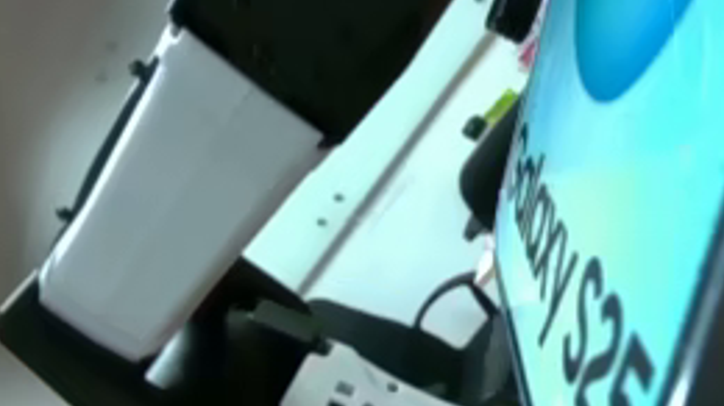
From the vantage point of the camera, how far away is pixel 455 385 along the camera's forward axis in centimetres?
267.8

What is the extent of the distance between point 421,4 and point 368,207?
294.7cm

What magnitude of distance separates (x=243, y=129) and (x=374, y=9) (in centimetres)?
6.7

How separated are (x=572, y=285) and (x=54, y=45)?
11.312ft

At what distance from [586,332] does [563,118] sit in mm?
29

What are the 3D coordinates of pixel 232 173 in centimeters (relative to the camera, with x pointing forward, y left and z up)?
(29.9, 3.9, 0.8)

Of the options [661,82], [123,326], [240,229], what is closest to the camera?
[661,82]

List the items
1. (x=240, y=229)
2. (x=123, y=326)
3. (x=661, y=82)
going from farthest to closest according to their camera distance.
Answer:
(x=123, y=326), (x=240, y=229), (x=661, y=82)

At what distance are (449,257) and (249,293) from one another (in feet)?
9.03

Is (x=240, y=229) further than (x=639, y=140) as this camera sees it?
Yes

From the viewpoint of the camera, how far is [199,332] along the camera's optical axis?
0.41 metres

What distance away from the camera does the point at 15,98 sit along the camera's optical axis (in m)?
3.46

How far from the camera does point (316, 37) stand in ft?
0.81

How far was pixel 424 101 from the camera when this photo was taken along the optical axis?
2.98 metres

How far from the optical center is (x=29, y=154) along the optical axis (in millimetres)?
3544

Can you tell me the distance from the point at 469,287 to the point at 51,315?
263.0cm

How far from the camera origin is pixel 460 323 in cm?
297.1

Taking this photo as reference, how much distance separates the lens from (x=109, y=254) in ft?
1.15

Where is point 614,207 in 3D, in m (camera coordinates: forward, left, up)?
(0.059, -0.017, 0.000)

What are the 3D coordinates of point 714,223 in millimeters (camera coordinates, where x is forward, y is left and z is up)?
(41, -17, -1)

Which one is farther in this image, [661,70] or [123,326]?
[123,326]

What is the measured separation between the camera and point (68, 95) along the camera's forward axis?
11.121 ft
